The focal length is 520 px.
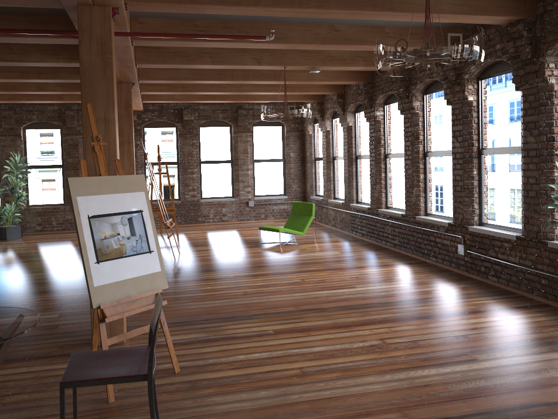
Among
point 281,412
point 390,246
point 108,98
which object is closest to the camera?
point 281,412

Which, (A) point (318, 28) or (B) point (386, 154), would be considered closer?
(A) point (318, 28)

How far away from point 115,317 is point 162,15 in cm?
378

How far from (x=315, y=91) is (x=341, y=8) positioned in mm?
6076

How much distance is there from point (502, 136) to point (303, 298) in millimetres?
3272

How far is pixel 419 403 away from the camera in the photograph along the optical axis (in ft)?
11.6

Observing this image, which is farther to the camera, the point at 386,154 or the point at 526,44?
the point at 386,154

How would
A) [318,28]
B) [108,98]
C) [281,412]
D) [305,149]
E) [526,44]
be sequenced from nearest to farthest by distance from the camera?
[281,412] → [108,98] → [526,44] → [318,28] → [305,149]

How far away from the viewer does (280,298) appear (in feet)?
20.6

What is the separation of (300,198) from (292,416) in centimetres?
1149

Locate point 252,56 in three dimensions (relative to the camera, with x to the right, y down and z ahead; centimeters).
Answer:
(-40, -233, 784)

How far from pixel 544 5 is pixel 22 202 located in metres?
12.2

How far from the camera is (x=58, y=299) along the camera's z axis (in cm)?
654

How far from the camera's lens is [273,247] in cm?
1003

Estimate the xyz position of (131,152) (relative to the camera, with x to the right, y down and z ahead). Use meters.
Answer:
(-2.56, -0.99, 8.94)

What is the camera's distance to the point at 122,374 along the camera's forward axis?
7.62 feet

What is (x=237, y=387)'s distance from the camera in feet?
12.6

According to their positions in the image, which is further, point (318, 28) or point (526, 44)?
point (318, 28)

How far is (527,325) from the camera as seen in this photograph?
16.6ft

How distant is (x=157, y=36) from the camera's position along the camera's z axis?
18.0 feet

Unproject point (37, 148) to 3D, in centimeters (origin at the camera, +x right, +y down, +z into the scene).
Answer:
(-618, -157, 1320)

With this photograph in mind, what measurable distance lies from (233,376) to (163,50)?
519 cm

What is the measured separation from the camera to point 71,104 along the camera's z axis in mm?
13097
